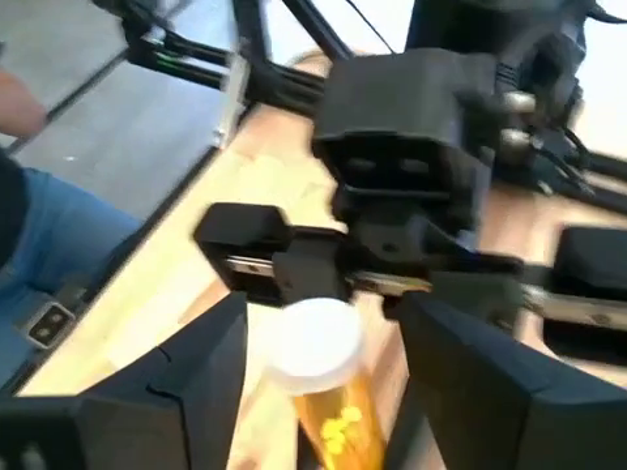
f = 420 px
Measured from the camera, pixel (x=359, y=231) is 6.2in away.
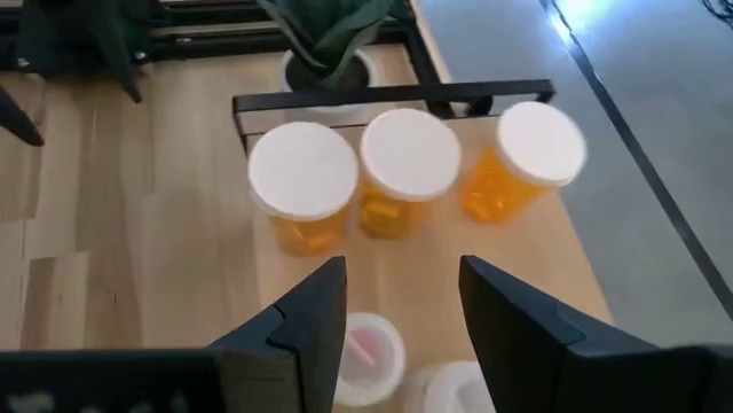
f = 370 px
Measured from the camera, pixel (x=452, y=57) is 67.7in away.
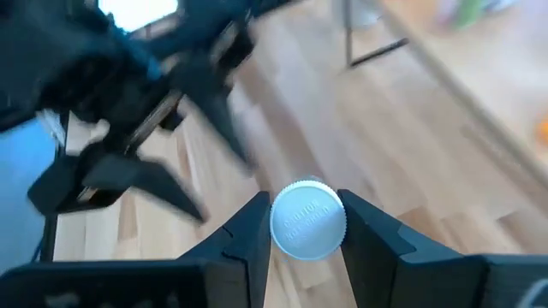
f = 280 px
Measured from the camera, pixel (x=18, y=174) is 19.7in away.
